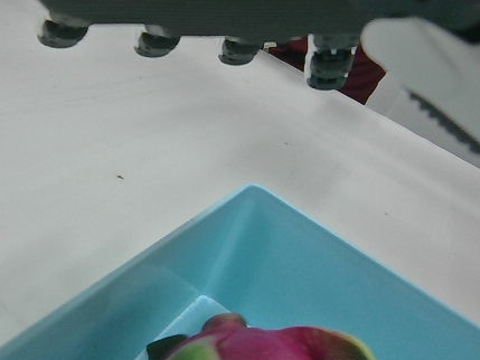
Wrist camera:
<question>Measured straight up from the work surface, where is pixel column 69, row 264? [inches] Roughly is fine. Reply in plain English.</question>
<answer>It's 0 in up.</answer>
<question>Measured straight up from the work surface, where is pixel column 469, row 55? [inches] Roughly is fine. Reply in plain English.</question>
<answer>Its height is 10 in.</answer>
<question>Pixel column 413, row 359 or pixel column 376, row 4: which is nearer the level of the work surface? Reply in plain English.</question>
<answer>Pixel column 413, row 359 is lower.</answer>
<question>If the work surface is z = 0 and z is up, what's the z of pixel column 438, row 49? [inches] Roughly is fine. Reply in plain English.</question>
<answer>Its height is 10 in.</answer>
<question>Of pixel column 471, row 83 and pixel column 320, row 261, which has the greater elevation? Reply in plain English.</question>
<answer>It's pixel column 471, row 83.</answer>
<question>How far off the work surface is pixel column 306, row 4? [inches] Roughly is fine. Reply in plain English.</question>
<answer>It's 10 in up.</answer>
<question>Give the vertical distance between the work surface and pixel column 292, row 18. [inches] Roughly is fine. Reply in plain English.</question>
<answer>Its height is 9 in.</answer>
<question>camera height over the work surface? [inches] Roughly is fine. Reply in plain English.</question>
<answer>The camera is at 10 in.</answer>
